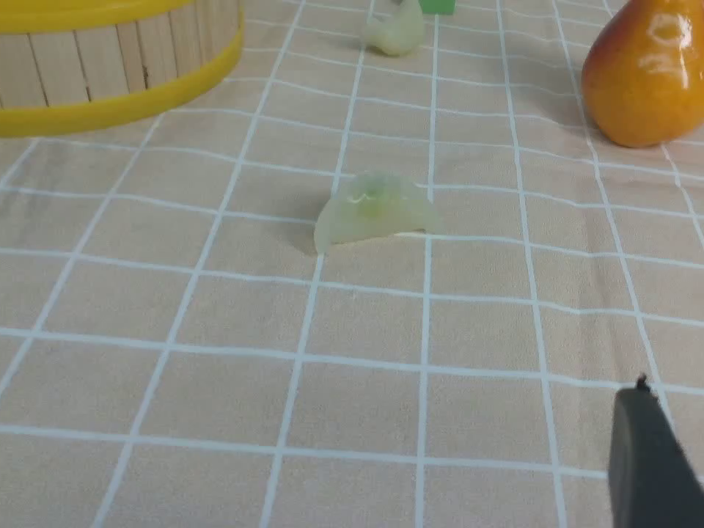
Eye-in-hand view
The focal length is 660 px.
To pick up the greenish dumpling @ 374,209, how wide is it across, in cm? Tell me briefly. Approximately 3.0cm.
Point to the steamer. 76,67
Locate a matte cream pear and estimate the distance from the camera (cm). I'd need a view that shows the matte cream pear, and this one doesn't.
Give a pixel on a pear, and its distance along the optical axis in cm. 651,70, 37.5cm
